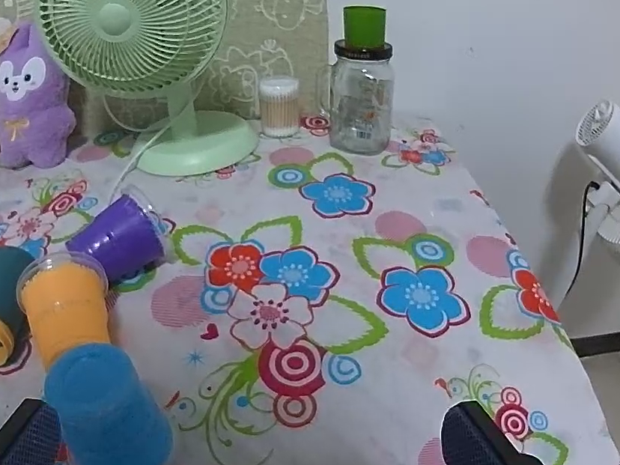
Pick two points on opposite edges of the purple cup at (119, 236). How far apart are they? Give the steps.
Real span ≈ 6.2 cm
Endpoints: (99, 215), (147, 264)
Apparent span = √((147 − 99)² + (264 − 215)²) = 69 px
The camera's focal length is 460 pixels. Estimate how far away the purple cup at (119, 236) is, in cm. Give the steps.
Distance = focal length × real span ÷ apparent span = 460 × 6.2 ÷ 69 = 41.3 cm
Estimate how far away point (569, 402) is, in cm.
27.7
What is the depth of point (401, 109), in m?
0.677
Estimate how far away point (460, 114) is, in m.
0.674
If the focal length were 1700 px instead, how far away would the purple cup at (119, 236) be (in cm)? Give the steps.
Distance = focal length × real span ÷ apparent span = 1700 × 6.2 ÷ 69 = 152.8 cm
